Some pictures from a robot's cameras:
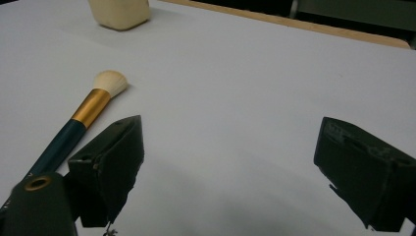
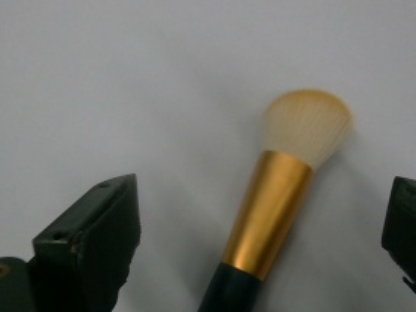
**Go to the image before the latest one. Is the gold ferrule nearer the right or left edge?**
Left

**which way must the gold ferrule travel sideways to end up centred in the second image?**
Left

